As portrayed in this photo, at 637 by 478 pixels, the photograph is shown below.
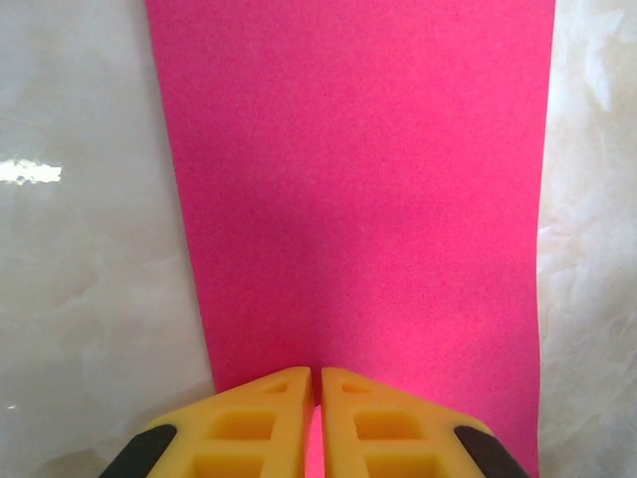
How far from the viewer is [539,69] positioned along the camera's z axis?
0.319 ft

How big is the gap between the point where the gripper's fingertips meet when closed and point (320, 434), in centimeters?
1.3

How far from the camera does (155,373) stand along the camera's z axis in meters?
0.078

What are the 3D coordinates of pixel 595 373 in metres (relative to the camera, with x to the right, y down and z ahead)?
(0.103, 0.048, 0.141)

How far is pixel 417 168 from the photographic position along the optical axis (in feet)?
0.296

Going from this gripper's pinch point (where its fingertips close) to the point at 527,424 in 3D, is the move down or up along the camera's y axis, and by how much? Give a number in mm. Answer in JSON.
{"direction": "down", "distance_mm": 27}

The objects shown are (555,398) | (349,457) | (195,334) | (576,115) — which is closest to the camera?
(349,457)

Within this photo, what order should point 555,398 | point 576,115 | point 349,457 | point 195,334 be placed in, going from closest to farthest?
point 349,457, point 195,334, point 576,115, point 555,398

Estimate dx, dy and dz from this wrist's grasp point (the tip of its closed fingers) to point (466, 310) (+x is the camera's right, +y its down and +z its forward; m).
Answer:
(0.041, -0.016, 0.013)

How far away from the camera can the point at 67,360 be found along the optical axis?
0.072 metres

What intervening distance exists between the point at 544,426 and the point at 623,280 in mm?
58

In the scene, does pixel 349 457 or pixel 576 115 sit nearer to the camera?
pixel 349 457

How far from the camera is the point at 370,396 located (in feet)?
0.245

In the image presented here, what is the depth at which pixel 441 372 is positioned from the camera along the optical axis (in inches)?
4.25

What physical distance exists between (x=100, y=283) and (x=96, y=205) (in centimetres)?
1.4

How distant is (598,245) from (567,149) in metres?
0.037

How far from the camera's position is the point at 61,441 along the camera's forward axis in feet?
0.244

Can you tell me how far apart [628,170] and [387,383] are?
0.101m

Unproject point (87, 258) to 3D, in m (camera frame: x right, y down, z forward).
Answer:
(-0.040, 0.003, 0.069)

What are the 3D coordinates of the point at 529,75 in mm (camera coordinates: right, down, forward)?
(54, -41, 96)

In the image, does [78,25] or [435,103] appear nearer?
[78,25]

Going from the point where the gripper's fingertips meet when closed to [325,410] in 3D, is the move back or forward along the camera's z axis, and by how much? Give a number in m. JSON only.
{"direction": "back", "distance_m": 0.023}

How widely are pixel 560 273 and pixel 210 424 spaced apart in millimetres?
111

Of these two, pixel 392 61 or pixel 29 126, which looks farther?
pixel 392 61

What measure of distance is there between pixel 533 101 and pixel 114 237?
0.337 ft

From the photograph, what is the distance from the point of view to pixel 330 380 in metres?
0.081

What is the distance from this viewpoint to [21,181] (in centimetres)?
6.2
